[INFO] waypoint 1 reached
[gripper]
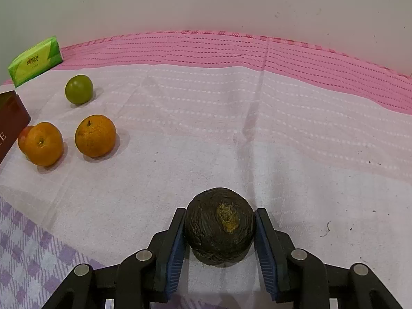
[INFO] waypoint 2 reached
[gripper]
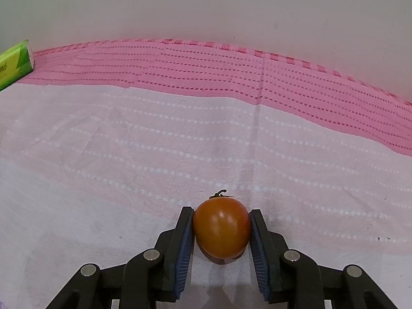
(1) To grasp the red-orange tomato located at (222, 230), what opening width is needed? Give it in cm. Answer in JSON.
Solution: {"estimate_cm": 3}
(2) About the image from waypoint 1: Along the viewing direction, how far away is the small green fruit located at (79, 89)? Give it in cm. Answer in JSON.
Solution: {"estimate_cm": 19}
